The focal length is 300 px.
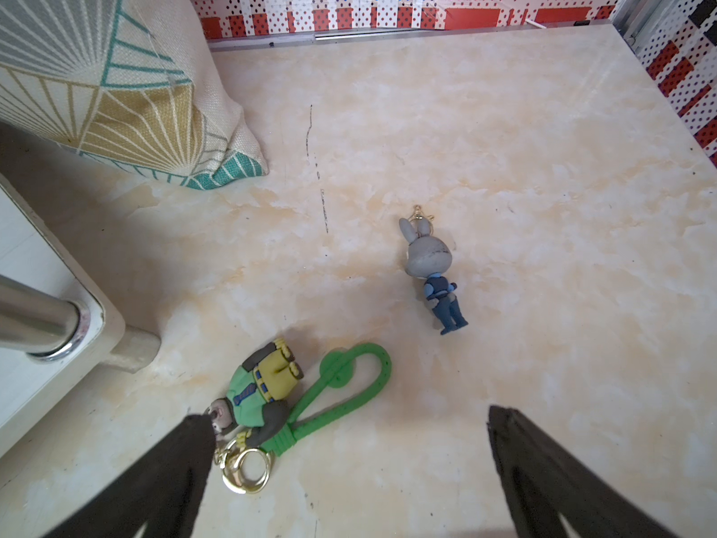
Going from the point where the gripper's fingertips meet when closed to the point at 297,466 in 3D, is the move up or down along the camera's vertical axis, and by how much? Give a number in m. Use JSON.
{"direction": "down", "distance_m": 0.063}

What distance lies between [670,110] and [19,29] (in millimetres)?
515

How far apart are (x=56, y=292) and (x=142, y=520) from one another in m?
0.155

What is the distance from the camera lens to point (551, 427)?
195 mm

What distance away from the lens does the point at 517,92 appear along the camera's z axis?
32.4cm

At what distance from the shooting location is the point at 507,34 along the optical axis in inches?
14.48

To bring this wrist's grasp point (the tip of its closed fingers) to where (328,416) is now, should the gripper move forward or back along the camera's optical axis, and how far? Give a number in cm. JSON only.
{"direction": "forward", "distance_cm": 9.7}

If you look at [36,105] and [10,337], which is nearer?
[10,337]

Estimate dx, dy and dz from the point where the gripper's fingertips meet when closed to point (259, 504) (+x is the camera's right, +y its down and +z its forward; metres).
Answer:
(-0.056, 0.079, 0.081)

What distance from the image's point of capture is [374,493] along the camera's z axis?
0.180 m

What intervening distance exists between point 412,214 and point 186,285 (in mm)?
192

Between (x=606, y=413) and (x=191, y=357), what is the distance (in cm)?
27.8

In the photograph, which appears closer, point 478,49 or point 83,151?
point 83,151

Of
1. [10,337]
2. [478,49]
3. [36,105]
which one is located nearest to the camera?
[10,337]

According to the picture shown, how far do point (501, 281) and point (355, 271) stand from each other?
0.113m

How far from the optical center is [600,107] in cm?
31.4

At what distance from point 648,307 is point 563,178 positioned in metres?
0.117

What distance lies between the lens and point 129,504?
6.2 cm

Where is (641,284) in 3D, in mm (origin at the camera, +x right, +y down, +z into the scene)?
(213, 11, 234)

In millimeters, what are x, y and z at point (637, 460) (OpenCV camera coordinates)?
(168, 107, 188)

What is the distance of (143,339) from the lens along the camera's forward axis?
0.651 ft

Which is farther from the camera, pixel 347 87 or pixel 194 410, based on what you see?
pixel 347 87

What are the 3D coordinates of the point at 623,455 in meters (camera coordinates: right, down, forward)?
(0.160, 0.105, 0.189)

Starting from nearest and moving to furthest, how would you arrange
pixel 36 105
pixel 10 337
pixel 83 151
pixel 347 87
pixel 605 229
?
pixel 10 337 → pixel 36 105 → pixel 83 151 → pixel 605 229 → pixel 347 87

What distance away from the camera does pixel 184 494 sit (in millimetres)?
83

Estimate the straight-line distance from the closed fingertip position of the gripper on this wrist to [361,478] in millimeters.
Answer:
110

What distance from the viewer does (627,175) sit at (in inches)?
10.92
